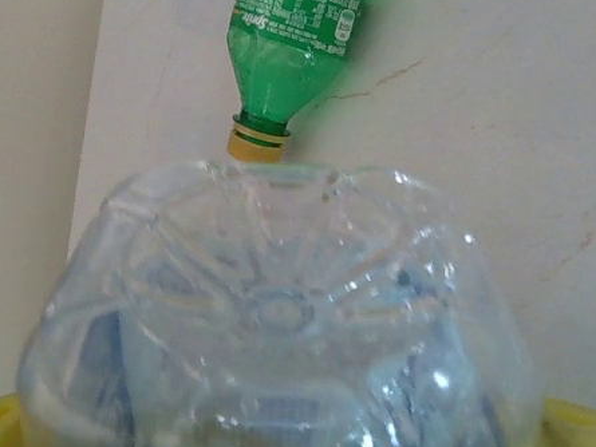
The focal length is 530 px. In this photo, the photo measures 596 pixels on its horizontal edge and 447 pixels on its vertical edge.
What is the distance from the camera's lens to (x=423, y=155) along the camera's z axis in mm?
230

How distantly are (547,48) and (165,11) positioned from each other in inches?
14.16

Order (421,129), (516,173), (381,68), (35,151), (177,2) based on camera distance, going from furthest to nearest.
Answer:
(35,151)
(177,2)
(381,68)
(421,129)
(516,173)

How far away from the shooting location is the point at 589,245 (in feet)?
0.58

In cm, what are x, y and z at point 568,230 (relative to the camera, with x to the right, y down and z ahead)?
(9.1, 0.3, 18.1)

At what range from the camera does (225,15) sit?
14.86 inches

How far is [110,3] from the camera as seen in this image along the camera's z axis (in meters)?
0.58

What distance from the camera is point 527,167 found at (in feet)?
0.64

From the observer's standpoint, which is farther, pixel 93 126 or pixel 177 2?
pixel 93 126

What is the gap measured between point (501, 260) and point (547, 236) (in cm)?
1.9

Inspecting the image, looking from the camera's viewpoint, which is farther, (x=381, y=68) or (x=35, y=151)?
(x=35, y=151)

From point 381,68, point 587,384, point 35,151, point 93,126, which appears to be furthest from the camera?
point 35,151

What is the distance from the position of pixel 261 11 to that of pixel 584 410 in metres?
0.21

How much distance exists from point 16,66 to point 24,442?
639 mm

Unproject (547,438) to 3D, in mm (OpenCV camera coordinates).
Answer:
(36, 31, 77)

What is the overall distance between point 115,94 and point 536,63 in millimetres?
441

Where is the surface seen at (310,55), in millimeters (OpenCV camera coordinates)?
(5, -77, 243)

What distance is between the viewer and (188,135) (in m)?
0.40

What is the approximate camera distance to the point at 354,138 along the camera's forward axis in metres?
0.26

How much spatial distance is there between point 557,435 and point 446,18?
19.7 cm

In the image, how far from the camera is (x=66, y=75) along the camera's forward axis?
63.7cm

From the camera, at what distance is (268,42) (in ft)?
0.78

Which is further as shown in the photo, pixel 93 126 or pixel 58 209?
pixel 58 209
